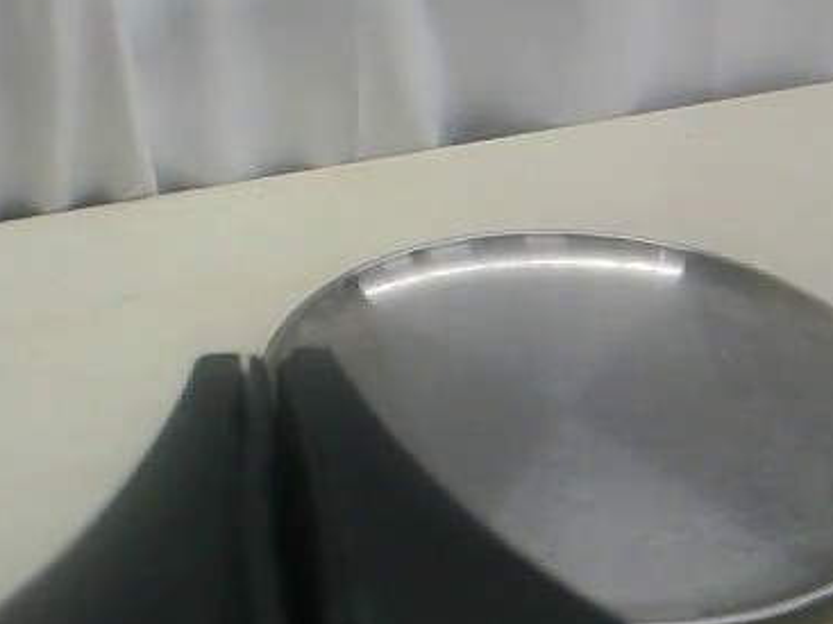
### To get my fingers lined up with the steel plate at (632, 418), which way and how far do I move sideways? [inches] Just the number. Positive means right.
+5.6

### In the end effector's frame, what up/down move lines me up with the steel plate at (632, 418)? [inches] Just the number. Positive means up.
-6.6

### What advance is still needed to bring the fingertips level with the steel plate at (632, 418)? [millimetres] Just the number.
278

